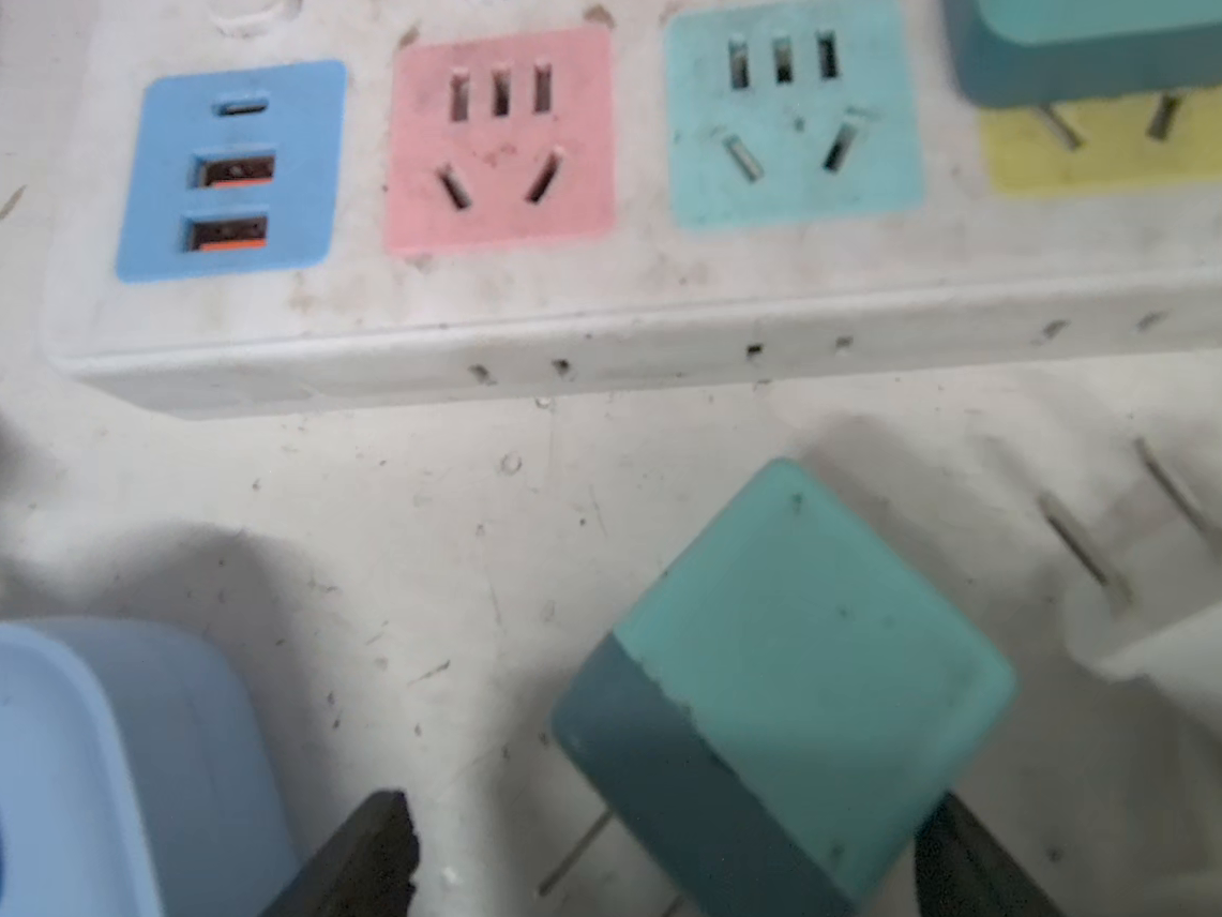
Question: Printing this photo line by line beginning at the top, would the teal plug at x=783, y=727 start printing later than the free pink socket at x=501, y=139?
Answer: yes

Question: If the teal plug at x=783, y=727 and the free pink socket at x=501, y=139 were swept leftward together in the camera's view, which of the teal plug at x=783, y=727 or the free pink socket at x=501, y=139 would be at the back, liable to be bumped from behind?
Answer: the teal plug

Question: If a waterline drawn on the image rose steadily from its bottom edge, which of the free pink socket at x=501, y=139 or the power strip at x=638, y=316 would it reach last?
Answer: the free pink socket

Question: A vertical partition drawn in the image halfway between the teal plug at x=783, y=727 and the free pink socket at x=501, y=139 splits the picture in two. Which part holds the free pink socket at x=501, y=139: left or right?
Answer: left

